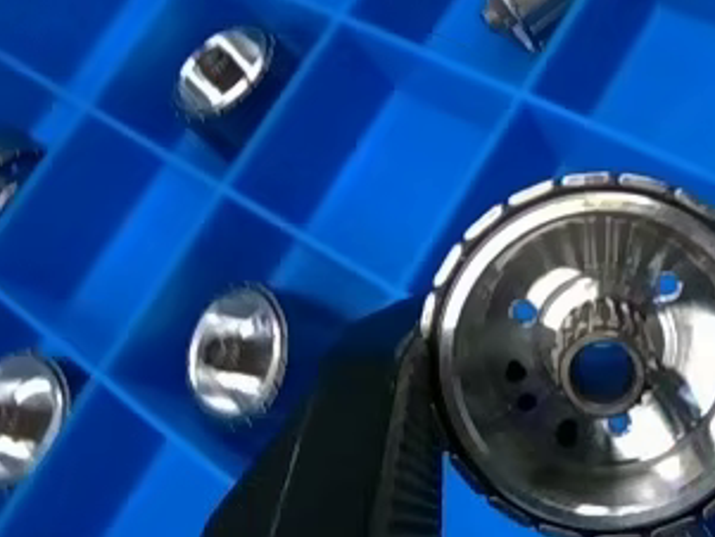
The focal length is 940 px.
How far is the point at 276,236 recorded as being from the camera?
25.8 cm

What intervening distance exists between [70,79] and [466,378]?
25.4 centimetres

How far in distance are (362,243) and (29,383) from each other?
9.3 cm

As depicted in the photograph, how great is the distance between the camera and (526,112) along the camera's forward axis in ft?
0.72

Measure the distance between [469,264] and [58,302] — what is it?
0.22m

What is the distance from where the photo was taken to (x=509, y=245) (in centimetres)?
9.9

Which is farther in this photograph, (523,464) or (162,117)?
(162,117)

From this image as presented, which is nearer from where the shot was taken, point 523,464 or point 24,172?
point 523,464

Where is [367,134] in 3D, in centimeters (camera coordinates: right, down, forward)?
(0.3, -3.9, 27.2)

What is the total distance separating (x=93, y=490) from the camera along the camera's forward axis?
252 mm

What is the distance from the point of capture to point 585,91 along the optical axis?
0.24 meters

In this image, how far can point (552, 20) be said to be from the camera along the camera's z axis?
0.24m

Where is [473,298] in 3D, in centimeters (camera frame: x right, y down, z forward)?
(1.2, 0.3, 9.9)

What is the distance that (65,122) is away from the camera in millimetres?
314

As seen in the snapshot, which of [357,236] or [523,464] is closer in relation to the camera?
[523,464]

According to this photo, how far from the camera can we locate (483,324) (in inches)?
3.91

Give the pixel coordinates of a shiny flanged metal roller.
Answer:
[604,357]
